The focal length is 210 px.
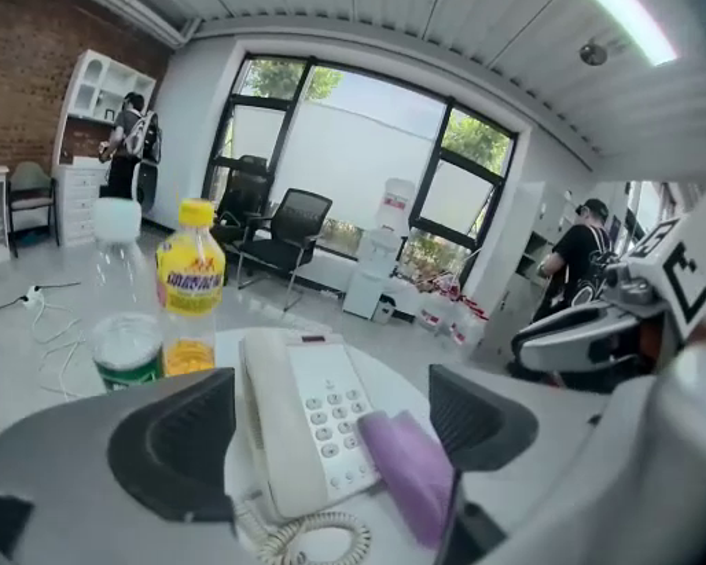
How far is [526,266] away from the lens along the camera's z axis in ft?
5.713

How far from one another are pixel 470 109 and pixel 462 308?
2289 millimetres

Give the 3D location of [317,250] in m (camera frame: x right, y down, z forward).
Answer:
(-0.396, -0.358, 2.297)

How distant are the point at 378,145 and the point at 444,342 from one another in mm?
2242

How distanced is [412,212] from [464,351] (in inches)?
61.12

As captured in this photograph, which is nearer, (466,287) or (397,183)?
(397,183)

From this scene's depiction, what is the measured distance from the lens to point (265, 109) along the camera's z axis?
1898 millimetres

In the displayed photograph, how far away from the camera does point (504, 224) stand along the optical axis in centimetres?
192.9

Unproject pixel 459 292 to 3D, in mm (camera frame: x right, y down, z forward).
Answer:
(1231, 122, 2285)

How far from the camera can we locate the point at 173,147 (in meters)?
1.703

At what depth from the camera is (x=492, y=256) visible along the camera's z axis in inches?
79.78

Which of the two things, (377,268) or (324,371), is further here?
(377,268)

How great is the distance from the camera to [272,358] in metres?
0.221

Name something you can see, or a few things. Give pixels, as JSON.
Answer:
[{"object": "cloth", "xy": [412, 468]}, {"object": "telephone", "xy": [305, 429]}]

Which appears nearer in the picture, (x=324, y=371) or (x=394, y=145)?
(x=324, y=371)

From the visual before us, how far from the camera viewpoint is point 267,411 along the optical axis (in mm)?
179

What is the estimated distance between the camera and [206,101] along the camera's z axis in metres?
1.547

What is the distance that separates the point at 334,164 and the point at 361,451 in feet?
8.050
